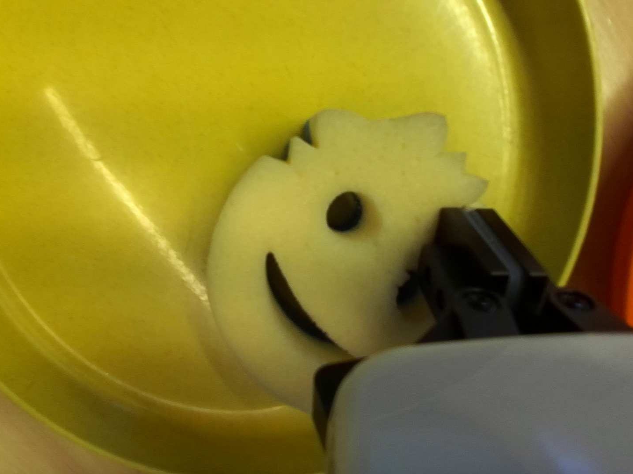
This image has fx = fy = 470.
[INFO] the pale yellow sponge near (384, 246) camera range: 15.8 cm.
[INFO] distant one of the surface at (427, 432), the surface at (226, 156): The surface at (226, 156).
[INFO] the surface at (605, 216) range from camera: 20.4 cm.
